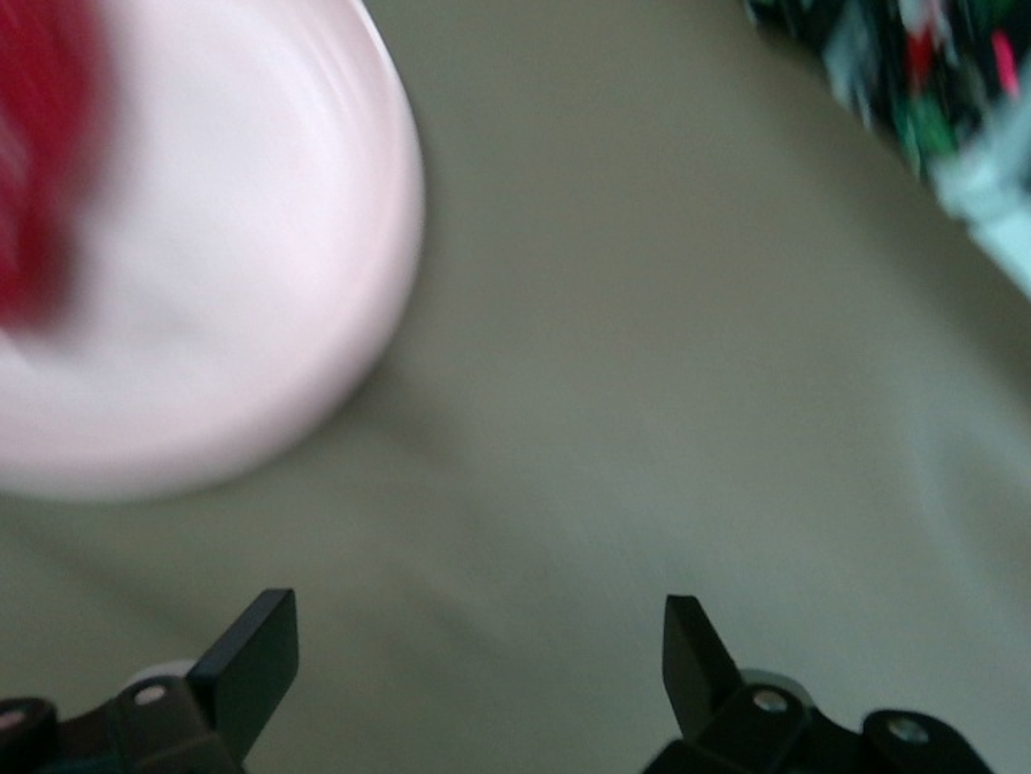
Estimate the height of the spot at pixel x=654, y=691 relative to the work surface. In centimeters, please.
0.0
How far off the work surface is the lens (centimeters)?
24.3
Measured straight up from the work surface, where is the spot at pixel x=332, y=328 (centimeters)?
1.5
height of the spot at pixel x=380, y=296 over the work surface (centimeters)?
2.0
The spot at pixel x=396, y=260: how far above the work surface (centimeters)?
2.1
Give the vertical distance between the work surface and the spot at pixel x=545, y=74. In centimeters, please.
0.0
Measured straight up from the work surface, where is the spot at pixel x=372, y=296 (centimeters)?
1.8
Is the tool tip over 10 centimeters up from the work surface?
nope
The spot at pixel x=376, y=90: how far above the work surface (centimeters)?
2.3
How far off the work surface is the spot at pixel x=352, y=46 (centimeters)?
2.2
